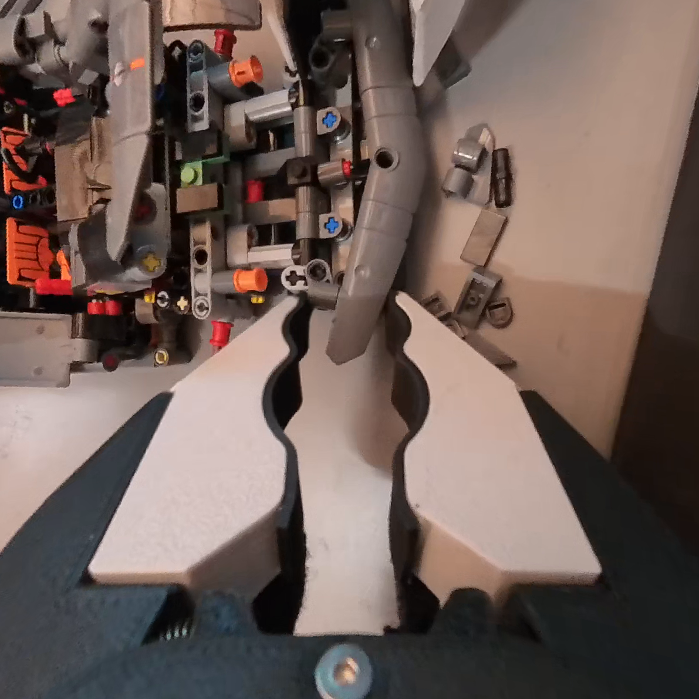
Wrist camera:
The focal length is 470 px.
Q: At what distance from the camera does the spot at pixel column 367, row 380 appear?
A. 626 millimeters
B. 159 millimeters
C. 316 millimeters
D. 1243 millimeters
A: B
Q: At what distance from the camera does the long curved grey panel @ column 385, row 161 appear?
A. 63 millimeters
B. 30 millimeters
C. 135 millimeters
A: C
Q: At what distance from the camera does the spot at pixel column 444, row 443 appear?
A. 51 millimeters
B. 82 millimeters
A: B
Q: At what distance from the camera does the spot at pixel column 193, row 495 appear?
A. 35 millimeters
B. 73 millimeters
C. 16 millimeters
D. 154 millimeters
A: B
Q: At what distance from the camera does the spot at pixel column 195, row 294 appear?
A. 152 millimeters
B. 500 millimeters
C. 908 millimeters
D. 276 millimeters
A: A
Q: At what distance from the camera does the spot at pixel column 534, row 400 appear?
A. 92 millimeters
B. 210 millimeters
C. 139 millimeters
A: A
